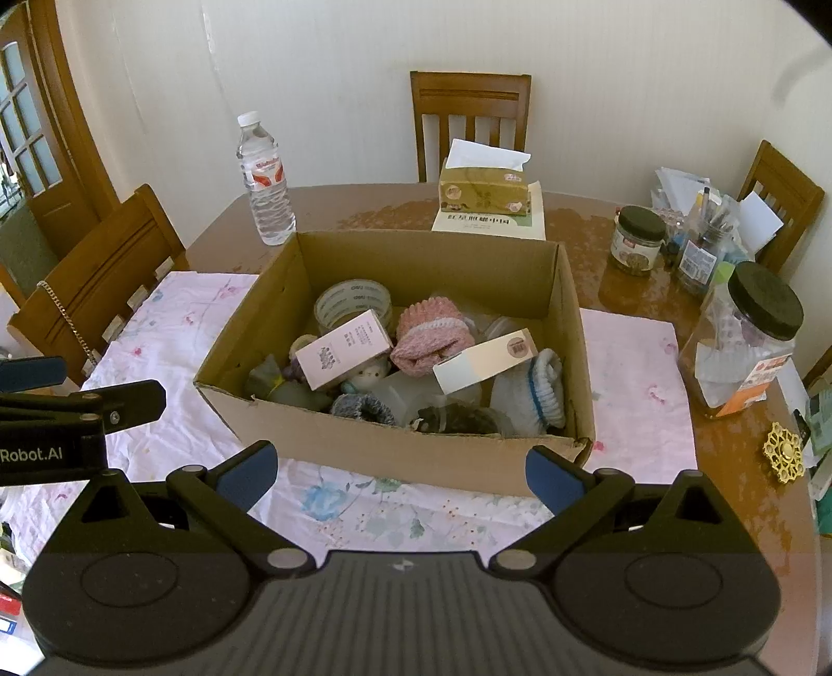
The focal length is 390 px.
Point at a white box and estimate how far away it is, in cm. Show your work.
Position in the image: (486, 359)
Opposite edges: (478, 343), (491, 377)
Size in the image = sqrt((491 - 478)^2 + (377 - 343)^2) = 36 px
Real size ≈ 2.5 cm
Depth = focal length * real size / size in the image = 390 * 2.5 / 36 = 27.1 cm
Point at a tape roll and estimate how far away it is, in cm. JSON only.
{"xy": [354, 302], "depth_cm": 44.3}
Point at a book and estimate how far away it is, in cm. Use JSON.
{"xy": [530, 226], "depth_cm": 51.7}
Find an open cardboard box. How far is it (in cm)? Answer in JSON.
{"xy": [416, 458], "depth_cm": 26.5}
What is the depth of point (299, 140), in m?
1.28
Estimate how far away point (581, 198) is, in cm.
61.6
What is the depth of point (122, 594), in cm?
3.8
